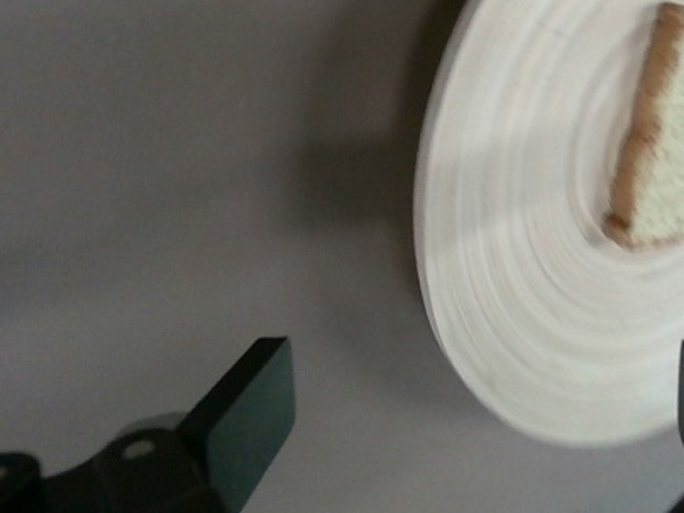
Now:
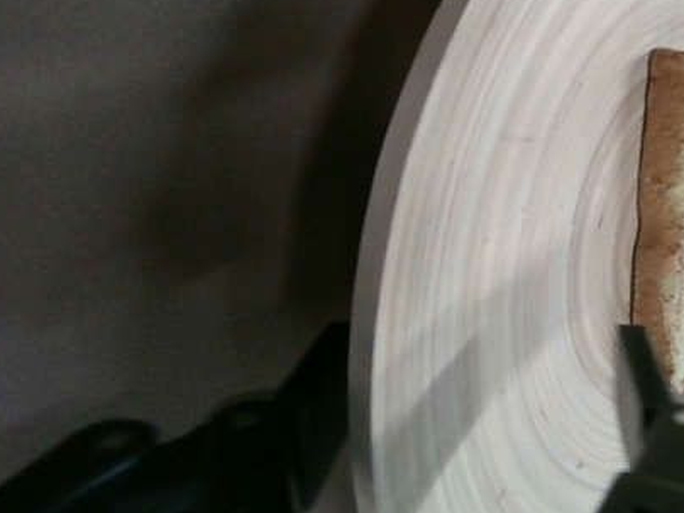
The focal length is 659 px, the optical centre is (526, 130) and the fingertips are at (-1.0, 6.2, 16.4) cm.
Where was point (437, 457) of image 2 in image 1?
[462, 228]
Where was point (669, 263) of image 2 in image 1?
[642, 149]
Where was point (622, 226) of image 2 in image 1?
[618, 119]
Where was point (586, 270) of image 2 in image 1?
[585, 140]
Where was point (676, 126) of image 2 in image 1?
[664, 53]
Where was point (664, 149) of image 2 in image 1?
[654, 70]
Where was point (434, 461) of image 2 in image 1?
[460, 228]
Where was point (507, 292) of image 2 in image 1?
[525, 131]
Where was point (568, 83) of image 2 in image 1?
[592, 6]
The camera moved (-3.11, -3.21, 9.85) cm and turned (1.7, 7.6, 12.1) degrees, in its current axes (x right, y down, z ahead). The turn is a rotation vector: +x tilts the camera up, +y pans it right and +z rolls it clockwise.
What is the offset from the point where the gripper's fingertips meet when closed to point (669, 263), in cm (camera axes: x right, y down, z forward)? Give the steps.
Match in image 1: (642, 149)
Lens distortion: small
Without the rotation = (642, 149) rotated by (-1.7, -7.6, -12.1) degrees = (558, 153)
Shift in x = 558 - 669 = -111 px
Pixels from centre = 558 - 526 = 32 px
Depth = (focal length * move right - pixels from centre * move ahead) / shift = (659 * (-3.11) - 32 * 9.85) / (-111) = (-2049.49 - 315.2) / (-111) = -2364.69 / (-111) = 21.3 cm
Right of the camera = (x - centre x) * depth / focal length = (669 - 526) * 21.3 / 659 = 4.6 cm
Down from the camera = (y - centre y) * depth / focal length = (263 - 130) * 21.3 / 659 = 4.3 cm
Offset = (right, down, depth) - fingertips = (4.6, 4.3, 21.3) - (-1.0, 6.2, 16.4) = (5.6, -1.9, 4.9) cm
Between the fingers? no
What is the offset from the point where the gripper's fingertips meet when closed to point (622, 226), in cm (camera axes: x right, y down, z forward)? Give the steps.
Match in image 1: (618, 119)
Lens distortion: small
Without the rotation = (618, 119) rotated by (-1.7, -7.6, -12.1) degrees = (528, 129)
Shift in y = 129 - 226 = -97 px
Pixels from centre = 129 - 130 = -1 px
Depth = (focal length * move down - pixels from centre * move ahead) / shift = (659 * (-3.21) - (-1) * 9.85) / (-97) = (-2115.39 - (-9.85)) / (-97) = -2105.54 / (-97) = 21.7 cm
Right of the camera = (x - centre x) * depth / focal length = (622 - 526) * 21.7 / 659 = 3.2 cm
Down from the camera = (y - centre y) * depth / focal length = (226 - 130) * 21.7 / 659 = 3.2 cm
Offset = (right, down, depth) - fingertips = (3.2, 3.2, 21.7) - (-1.0, 6.2, 16.4) = (4.2, -3.0, 5.3) cm
Between the fingers? no
